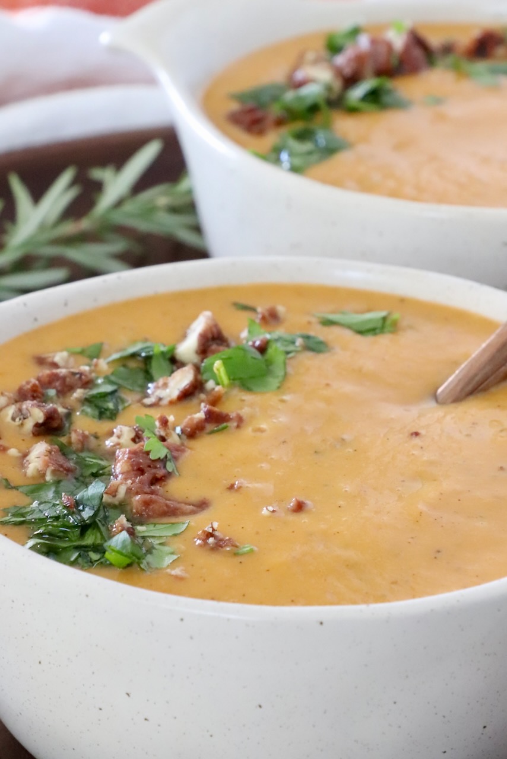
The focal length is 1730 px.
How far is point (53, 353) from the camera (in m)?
0.403
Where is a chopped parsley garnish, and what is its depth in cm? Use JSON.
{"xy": [362, 321], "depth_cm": 41.4}
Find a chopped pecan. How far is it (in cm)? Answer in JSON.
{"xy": [164, 506], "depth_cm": 34.7}
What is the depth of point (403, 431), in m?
0.372
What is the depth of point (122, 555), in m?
0.332
